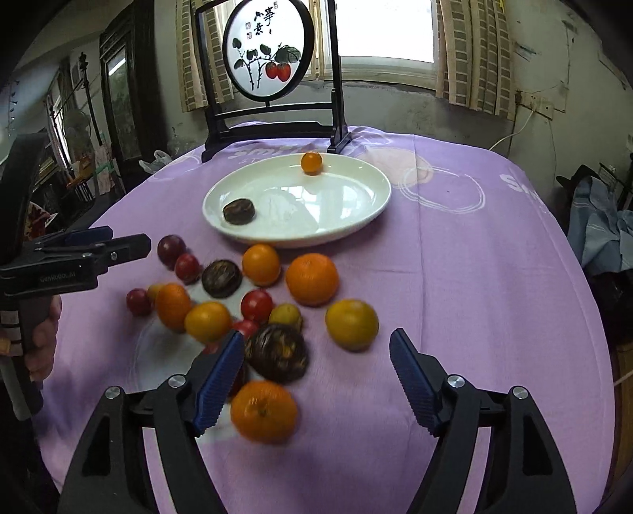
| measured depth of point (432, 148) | 453 mm |
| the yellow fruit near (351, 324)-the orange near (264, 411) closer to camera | The orange |
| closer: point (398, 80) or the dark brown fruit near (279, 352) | The dark brown fruit near (279, 352) |
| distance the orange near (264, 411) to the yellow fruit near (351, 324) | 85 mm |
